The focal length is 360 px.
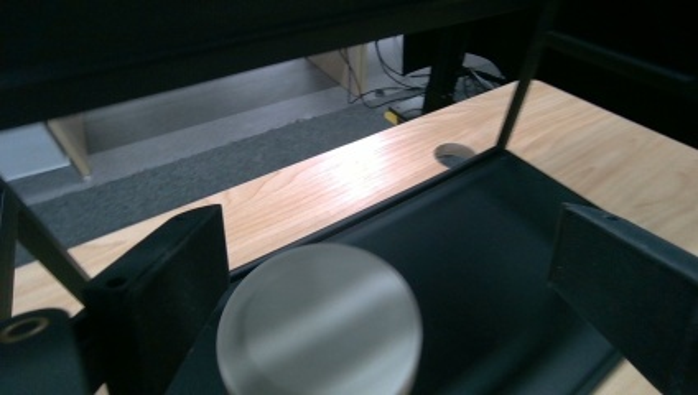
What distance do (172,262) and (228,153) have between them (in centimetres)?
153.8

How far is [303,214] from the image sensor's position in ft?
1.165

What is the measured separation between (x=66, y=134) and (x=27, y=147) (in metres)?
0.120

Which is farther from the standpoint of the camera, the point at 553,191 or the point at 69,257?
the point at 553,191

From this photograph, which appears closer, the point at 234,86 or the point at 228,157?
the point at 228,157

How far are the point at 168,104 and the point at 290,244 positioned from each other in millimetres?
1785

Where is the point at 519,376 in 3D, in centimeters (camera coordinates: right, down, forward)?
(11.8, 12.4, 24.7)

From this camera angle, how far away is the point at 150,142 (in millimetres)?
1559

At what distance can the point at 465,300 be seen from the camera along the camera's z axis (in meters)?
0.288

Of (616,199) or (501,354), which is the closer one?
(501,354)

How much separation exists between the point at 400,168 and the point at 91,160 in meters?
1.537

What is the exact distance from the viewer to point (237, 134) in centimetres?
163.1

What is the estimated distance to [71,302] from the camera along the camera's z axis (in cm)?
30.0

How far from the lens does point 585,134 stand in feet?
1.551

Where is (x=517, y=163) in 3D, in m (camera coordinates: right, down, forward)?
(0.195, -0.040, 0.413)

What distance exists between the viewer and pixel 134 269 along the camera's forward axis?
2.56 inches

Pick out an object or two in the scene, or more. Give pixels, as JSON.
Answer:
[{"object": "silver lid", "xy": [320, 323]}]

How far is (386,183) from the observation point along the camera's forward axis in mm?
391
